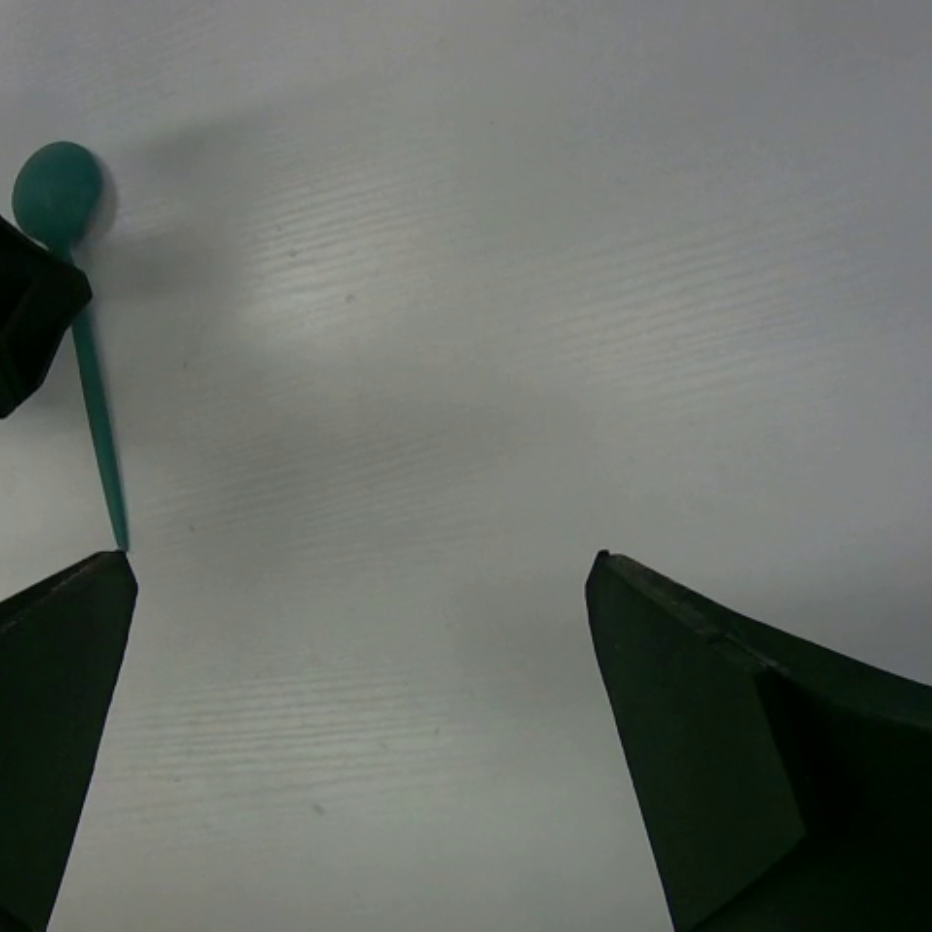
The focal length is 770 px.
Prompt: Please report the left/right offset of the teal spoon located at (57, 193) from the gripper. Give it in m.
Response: left 0.124 m

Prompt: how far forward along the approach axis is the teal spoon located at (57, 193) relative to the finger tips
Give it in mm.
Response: 206 mm

